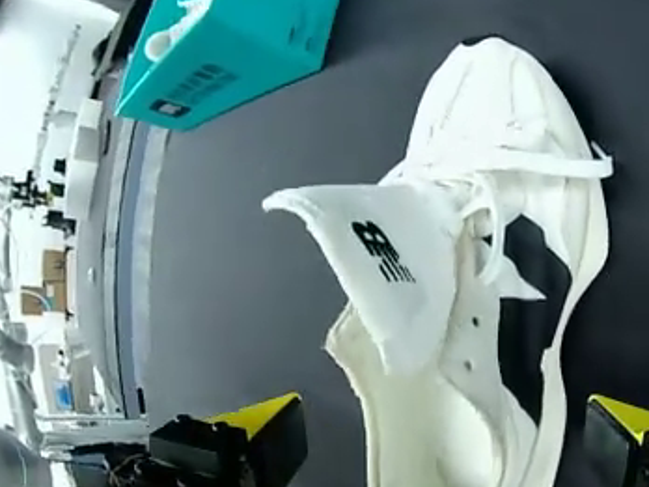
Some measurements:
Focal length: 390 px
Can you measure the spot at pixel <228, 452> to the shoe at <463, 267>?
10.8 cm.
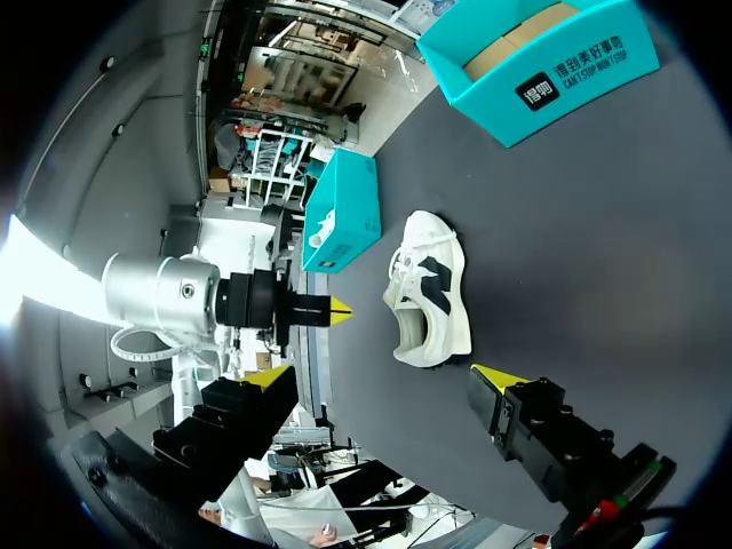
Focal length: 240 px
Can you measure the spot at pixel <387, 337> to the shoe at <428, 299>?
26.8 cm.
